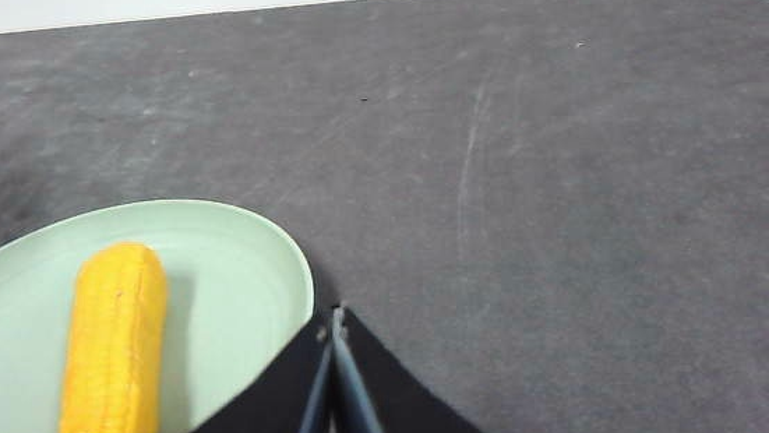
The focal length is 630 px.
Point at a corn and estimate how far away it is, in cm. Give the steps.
Position in the image: (113, 366)
Edge pixels: (69, 342), (159, 348)
Apparent span = sqrt((159 - 69)^2 + (348 - 342)^2) = 90 px
Physical span: about 3.7 cm
Distance = focal length * physical span / apparent span = 630 * 3.7 / 90 = 25.9 cm
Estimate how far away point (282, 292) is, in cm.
31.2
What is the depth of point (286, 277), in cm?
31.4
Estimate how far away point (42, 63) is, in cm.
69.9
